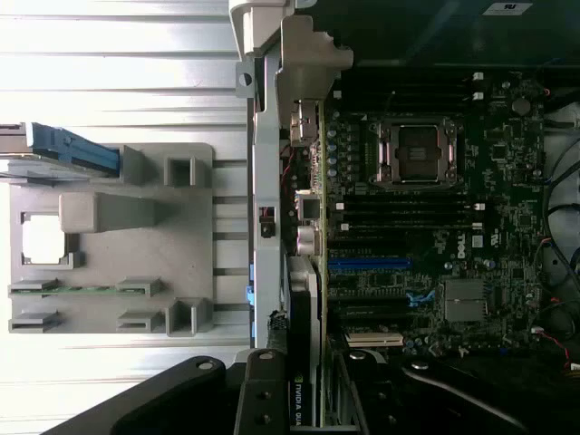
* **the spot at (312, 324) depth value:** 13.8 centimetres.
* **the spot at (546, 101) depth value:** 38.6 centimetres.
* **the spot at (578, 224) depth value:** 39.0 centimetres.
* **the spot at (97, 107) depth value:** 39.0 centimetres.
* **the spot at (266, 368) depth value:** 9.8 centimetres.
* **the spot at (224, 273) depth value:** 39.4 centimetres.
